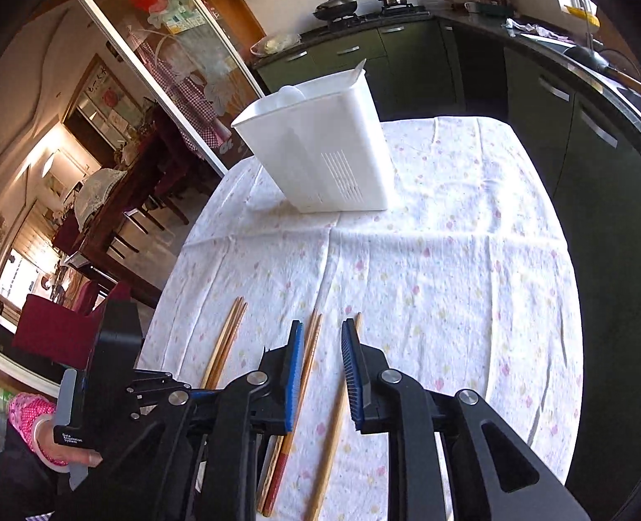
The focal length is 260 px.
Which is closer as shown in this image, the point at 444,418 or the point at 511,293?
the point at 444,418

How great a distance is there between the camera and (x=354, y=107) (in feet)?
0.617

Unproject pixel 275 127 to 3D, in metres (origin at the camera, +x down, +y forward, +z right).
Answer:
(-0.132, 0.226, -0.044)

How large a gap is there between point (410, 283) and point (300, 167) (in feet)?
0.555

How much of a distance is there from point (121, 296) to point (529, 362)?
1.682 m

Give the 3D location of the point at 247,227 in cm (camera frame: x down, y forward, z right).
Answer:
(-5.2, 39.1, -11.5)

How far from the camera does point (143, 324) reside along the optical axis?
1606 mm

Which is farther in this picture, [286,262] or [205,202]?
[205,202]

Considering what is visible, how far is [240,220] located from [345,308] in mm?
252

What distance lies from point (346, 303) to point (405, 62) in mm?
1754

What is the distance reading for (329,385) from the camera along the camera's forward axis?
8.47 inches

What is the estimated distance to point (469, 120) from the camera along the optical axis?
332 mm

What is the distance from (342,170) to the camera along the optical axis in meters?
0.258

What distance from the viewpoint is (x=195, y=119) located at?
1.082 meters

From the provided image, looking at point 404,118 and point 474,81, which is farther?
point 404,118

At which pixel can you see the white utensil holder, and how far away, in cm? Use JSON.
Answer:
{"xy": [320, 156], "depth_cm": 24.8}

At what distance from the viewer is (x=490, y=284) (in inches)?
7.90

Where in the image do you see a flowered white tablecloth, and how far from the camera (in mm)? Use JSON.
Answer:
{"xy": [445, 251], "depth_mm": 236}

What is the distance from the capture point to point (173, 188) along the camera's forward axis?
1.742 m
